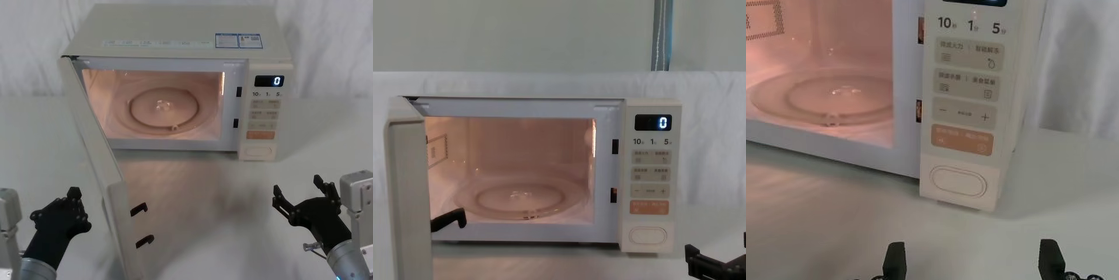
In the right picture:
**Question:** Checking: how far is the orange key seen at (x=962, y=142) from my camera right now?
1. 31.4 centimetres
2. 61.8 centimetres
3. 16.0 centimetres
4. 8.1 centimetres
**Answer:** 1

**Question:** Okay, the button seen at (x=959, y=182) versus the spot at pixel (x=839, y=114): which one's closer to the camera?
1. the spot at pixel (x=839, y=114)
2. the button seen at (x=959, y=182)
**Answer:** 2

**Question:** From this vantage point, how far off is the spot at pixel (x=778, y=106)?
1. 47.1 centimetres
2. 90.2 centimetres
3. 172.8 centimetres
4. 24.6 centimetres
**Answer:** 1

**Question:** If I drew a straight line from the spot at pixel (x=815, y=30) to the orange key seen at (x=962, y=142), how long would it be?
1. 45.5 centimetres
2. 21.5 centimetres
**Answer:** 1

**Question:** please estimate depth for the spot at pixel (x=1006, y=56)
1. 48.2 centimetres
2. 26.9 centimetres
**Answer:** 2

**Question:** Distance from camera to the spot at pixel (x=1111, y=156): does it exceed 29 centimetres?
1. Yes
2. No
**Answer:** 1

